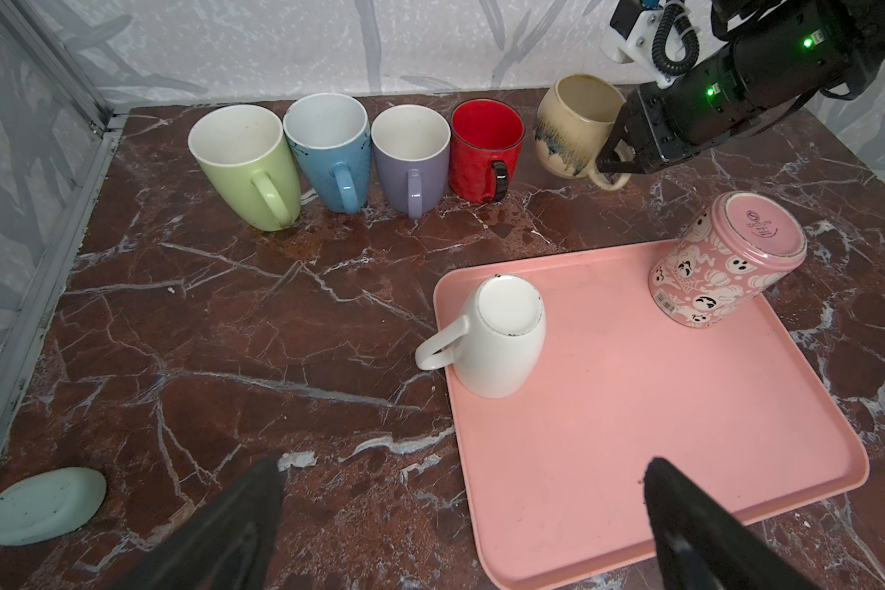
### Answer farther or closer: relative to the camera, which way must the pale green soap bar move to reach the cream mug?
farther

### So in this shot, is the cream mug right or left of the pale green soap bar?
right

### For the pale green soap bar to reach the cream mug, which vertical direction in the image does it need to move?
up

